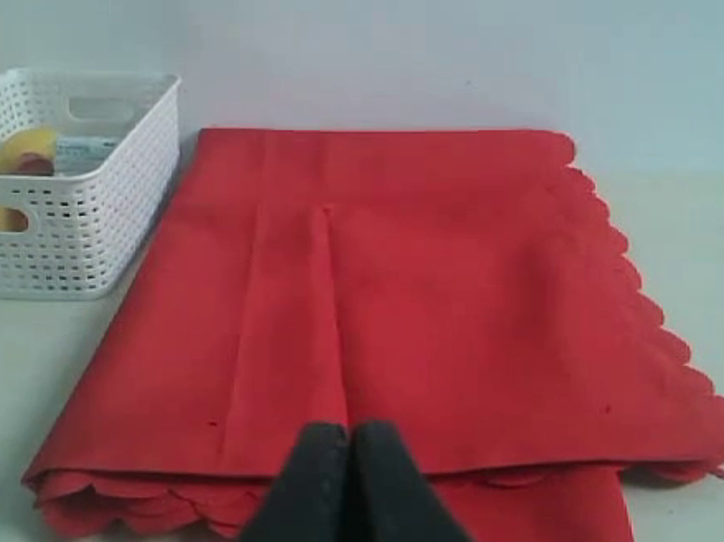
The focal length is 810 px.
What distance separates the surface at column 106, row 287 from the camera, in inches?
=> About 20.6 inches.
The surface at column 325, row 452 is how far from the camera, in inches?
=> Maybe 4.1 inches.
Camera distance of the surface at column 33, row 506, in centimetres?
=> I'd say 36.7 centimetres.
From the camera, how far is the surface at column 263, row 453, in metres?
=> Close to 0.376 metres.
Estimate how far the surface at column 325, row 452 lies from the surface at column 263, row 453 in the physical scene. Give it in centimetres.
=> About 28.2 centimetres apart.
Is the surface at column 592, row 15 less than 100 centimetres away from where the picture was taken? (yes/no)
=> Yes
